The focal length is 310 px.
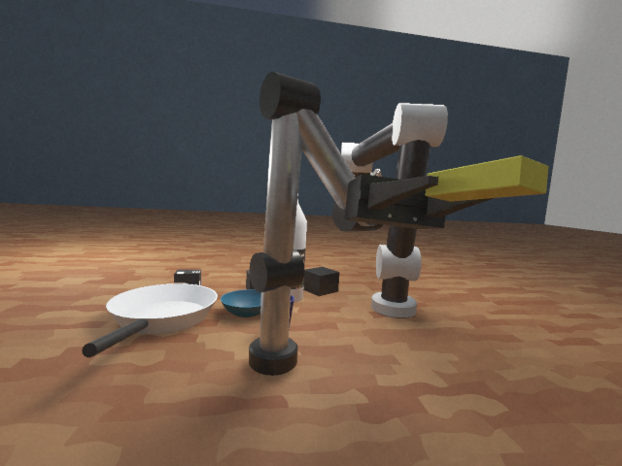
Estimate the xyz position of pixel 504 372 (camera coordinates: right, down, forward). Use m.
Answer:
(0.366, 0.263, 0.590)

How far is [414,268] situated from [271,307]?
437mm

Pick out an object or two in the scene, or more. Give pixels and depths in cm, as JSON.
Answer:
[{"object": "box", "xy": [491, 180], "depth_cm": 23.3}, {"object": "pan", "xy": [154, 307], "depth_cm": 80.2}]

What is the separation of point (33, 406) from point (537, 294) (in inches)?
53.78

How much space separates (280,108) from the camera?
469 millimetres

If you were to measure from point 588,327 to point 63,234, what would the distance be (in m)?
2.390

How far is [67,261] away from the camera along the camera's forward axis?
121.6cm

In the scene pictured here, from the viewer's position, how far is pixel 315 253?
1.625 m

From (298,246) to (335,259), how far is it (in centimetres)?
65.3

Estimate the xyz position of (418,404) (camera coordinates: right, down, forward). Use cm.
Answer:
(16.7, 26.7, 48.5)

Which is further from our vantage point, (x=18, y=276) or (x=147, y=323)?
(x=18, y=276)

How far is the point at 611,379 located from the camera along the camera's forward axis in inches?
23.05

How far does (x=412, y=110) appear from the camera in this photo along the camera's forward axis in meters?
0.697

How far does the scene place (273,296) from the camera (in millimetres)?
538

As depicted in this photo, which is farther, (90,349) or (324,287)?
(324,287)

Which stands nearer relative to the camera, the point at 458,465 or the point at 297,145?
the point at 458,465

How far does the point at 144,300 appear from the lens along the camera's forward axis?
814mm

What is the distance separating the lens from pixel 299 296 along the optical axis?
910 millimetres
